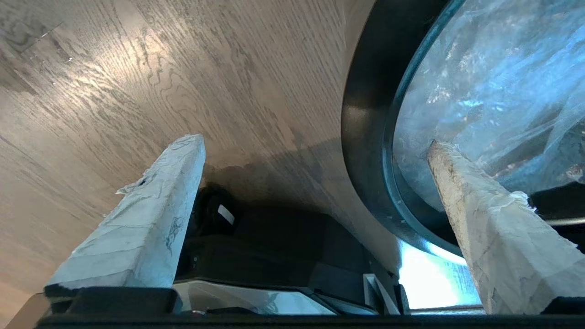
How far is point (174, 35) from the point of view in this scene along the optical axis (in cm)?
45.1

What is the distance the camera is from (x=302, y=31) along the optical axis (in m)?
0.419

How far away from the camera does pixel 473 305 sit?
2.893 feet

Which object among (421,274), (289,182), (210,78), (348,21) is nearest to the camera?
(348,21)

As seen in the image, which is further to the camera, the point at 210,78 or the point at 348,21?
the point at 210,78

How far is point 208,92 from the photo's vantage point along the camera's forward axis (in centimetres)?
50.9

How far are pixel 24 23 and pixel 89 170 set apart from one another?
1.122 ft

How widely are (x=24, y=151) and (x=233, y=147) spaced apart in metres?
0.533

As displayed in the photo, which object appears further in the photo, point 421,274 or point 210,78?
point 421,274

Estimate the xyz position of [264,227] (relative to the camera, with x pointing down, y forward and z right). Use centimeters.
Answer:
(11.8, 56.7, -5.6)

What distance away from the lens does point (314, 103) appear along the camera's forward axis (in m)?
0.491

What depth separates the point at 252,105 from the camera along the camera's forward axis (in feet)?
1.686

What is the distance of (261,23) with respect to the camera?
1.377 ft

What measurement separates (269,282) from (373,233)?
0.344 meters

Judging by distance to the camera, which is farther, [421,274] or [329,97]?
[421,274]

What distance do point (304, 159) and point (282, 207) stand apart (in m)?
0.161

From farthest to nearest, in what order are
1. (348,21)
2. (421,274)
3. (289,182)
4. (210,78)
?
(421,274) → (289,182) → (210,78) → (348,21)

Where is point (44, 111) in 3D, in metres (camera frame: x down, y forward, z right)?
(-0.112, 0.599, -0.512)

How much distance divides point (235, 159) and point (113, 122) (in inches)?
9.99

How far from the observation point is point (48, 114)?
23.67 inches

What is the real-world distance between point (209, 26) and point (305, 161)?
11.44 inches

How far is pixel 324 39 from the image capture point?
42.1 centimetres

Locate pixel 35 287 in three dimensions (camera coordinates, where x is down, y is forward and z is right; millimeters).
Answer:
(555, 1334, -1176)
